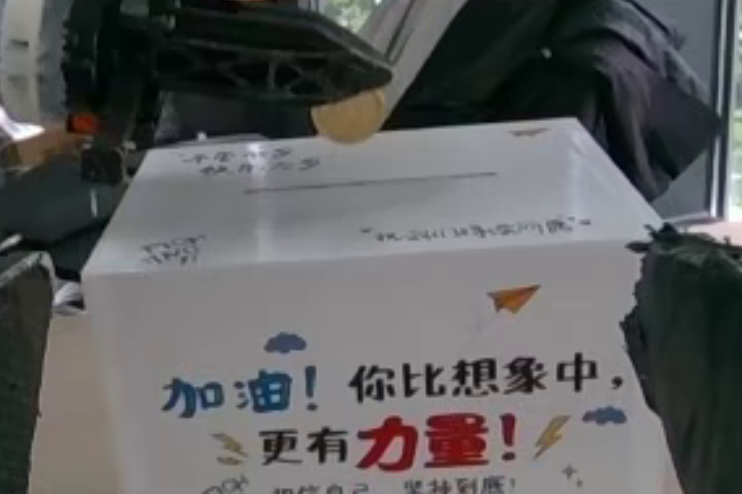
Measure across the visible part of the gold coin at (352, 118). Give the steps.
Real size ~ 2.5 cm
Edge pixels: (317, 130), (385, 109)
Size in the image = sqrt((385 - 317)**2 + (130 - 109)**2) = 71 px
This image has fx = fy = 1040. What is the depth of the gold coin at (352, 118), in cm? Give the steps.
Distance from the camera = focal length * real size / size in the image = 1040 * 2.5 / 71 = 36.6 cm
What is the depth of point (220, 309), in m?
0.308
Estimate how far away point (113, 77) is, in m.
0.318
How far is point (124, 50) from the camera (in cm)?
31.4
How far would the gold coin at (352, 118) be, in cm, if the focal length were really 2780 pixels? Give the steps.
Distance from the camera = focal length * real size / size in the image = 2780 * 2.5 / 71 = 97.9 cm
